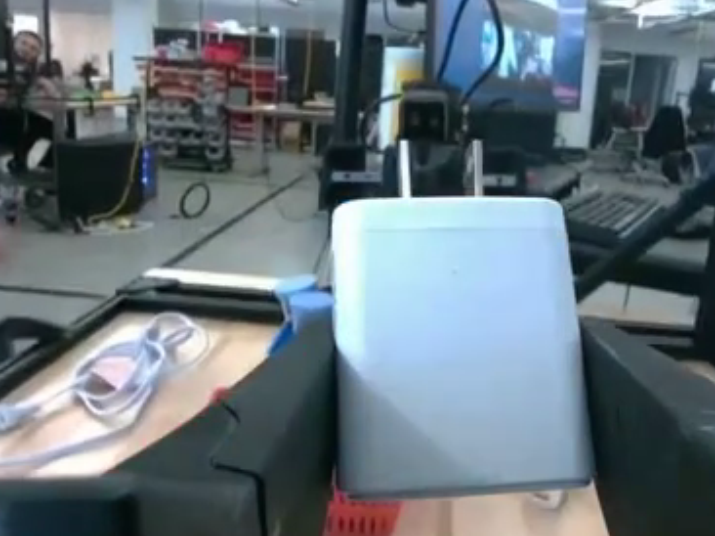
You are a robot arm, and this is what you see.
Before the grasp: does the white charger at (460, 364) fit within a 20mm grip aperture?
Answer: No.
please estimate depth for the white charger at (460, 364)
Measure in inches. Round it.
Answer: The depth is 4in.
